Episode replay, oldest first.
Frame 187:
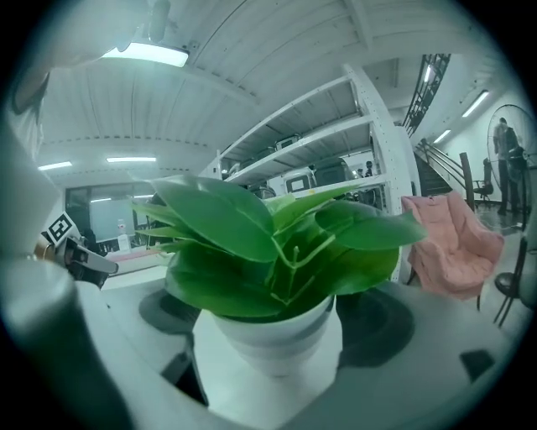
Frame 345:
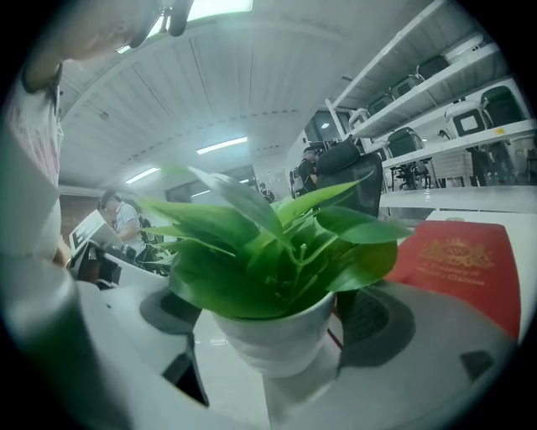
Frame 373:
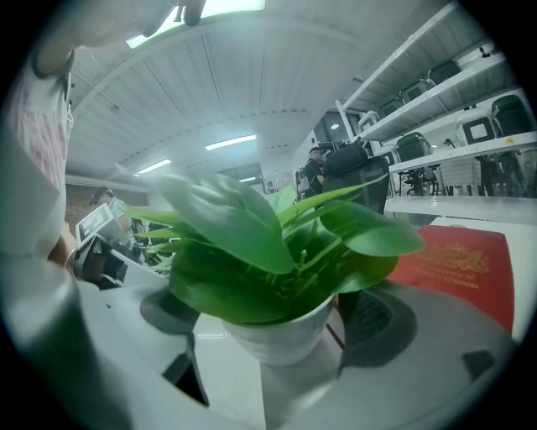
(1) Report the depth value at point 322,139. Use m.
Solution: 5.44
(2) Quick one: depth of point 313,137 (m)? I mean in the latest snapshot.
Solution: 5.22
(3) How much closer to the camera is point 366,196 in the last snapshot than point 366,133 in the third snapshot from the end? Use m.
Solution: 0.31
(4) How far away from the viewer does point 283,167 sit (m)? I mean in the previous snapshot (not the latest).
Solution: 5.07
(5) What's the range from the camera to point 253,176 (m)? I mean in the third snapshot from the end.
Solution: 1.84
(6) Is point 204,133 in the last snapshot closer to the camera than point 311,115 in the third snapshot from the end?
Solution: nope
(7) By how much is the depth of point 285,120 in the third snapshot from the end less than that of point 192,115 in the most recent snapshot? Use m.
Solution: 0.79
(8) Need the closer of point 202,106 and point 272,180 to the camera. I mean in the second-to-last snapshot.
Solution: point 202,106
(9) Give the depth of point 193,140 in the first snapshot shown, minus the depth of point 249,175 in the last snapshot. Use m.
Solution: -1.96
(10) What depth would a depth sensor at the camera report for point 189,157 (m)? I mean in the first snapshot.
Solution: 3.80
